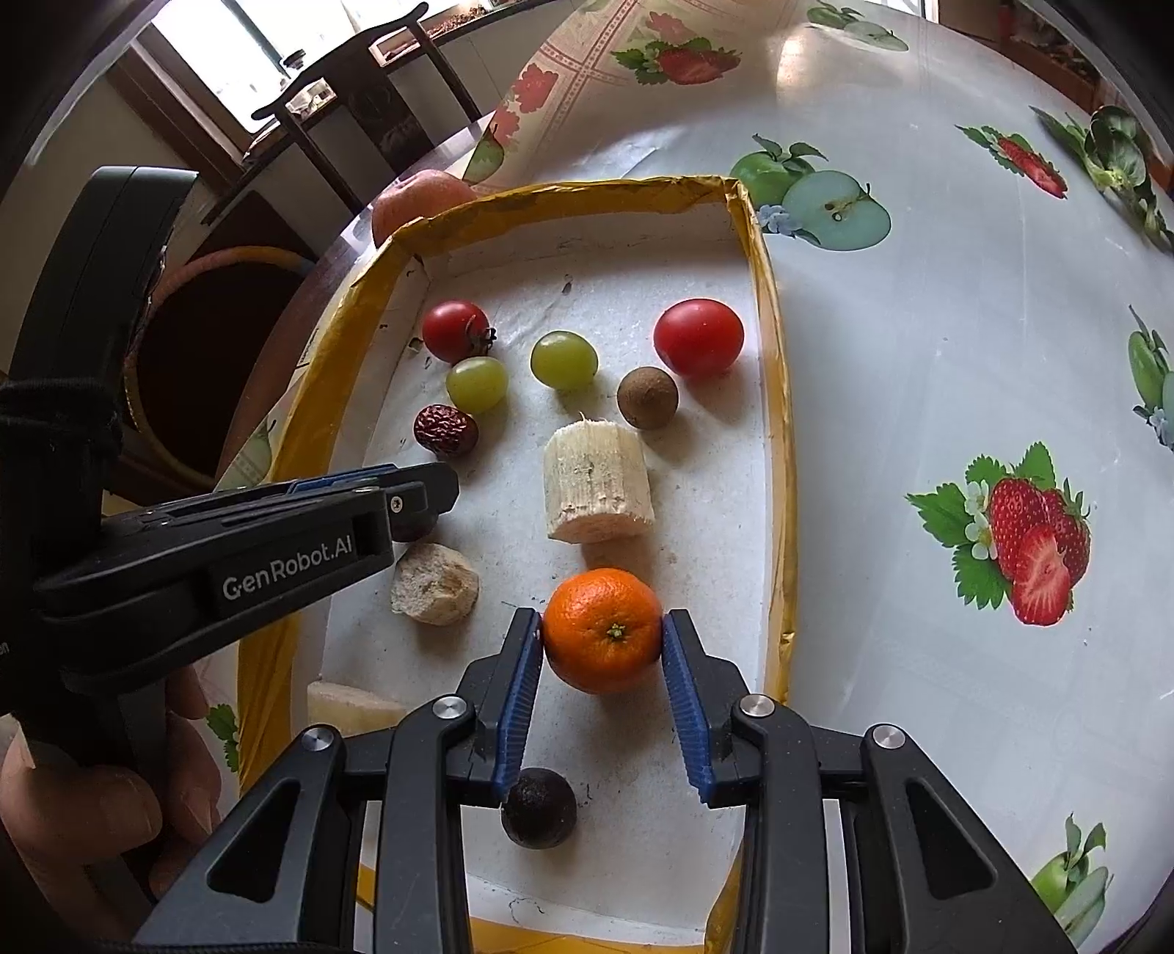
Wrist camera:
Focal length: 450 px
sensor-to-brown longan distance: 6 inches.
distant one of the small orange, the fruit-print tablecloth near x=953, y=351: The fruit-print tablecloth.
